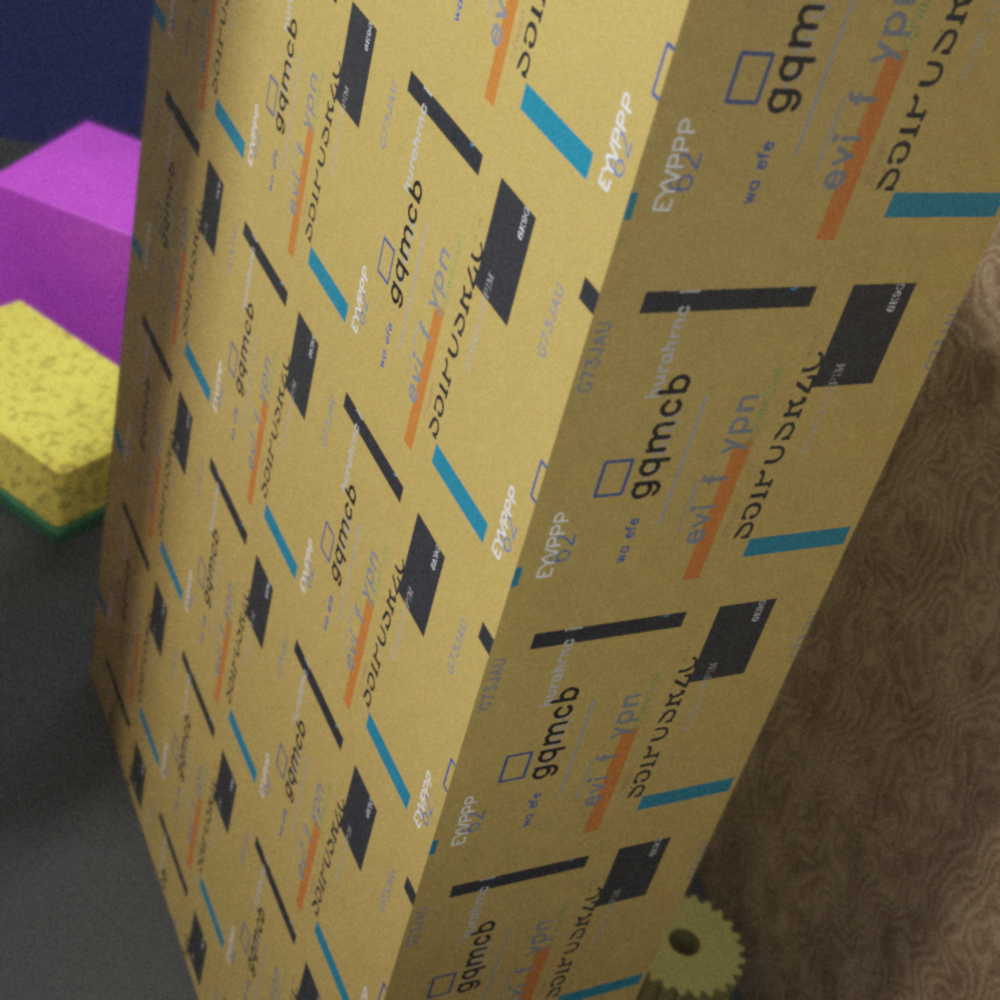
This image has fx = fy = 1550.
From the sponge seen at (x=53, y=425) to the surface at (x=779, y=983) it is 28.1 cm.
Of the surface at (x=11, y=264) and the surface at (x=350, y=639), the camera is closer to the surface at (x=350, y=639).
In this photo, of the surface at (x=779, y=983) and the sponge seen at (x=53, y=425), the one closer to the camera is the surface at (x=779, y=983).
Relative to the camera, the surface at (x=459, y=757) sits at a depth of 23.6 cm.
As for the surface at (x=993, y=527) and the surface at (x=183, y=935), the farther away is the surface at (x=183, y=935).
